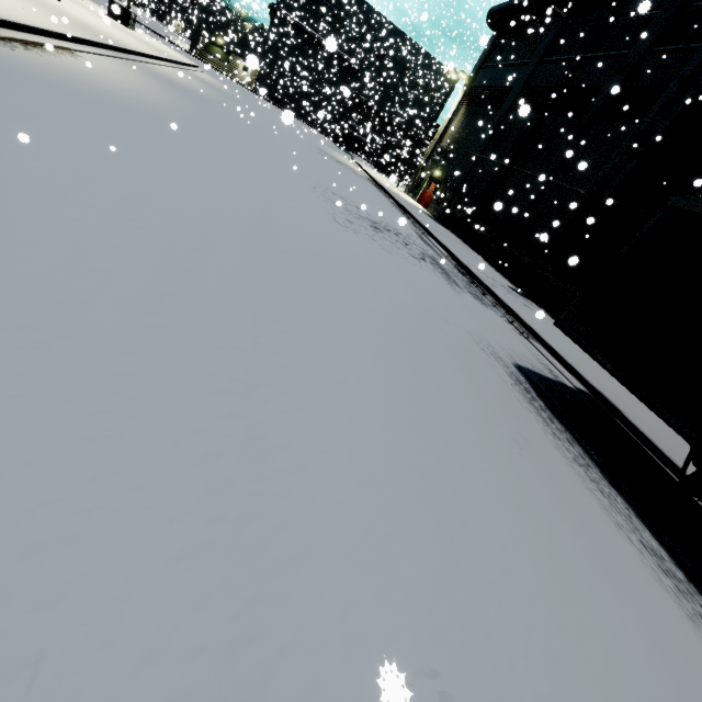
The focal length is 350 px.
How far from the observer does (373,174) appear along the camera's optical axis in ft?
103

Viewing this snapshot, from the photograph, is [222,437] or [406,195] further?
[406,195]

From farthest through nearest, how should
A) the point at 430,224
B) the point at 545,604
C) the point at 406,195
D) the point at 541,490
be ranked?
the point at 406,195 → the point at 430,224 → the point at 541,490 → the point at 545,604

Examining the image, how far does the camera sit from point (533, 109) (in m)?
21.1

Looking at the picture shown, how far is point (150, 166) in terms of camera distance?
251 inches

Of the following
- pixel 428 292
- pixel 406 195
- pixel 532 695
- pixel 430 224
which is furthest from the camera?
pixel 406 195

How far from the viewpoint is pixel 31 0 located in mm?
12945

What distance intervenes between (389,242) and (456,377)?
7.43 m

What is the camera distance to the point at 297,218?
27.8ft

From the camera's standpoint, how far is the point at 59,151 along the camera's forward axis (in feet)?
16.4

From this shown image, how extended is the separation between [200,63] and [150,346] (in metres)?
51.4

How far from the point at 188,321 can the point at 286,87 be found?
57.1 metres

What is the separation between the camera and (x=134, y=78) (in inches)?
489

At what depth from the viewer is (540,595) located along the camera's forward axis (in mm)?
2947

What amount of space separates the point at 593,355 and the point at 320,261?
529cm

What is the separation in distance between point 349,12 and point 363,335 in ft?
188

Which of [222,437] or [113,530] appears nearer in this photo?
[113,530]

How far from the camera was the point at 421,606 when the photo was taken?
7.74ft

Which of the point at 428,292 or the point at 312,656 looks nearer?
the point at 312,656

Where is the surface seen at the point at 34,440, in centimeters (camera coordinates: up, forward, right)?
(-51, 199, -179)

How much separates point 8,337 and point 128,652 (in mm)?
2142

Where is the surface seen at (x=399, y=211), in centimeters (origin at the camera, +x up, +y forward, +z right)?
(844, 2119, 295)

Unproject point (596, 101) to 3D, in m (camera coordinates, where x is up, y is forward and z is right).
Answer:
(12.05, 16.95, 11.84)
